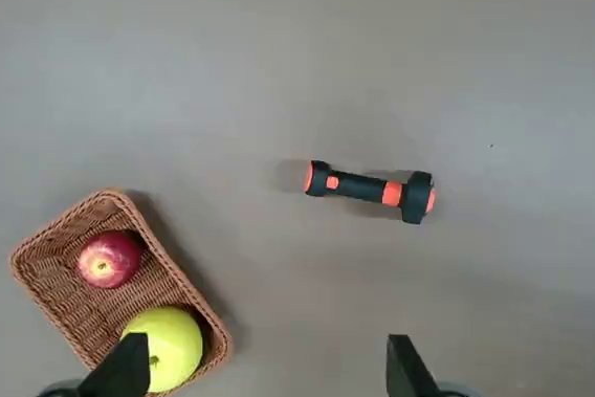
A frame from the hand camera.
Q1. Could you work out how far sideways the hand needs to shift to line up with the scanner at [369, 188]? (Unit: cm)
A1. 10.6cm to the right

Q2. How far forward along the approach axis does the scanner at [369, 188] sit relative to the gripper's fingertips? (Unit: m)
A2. around 0.403m

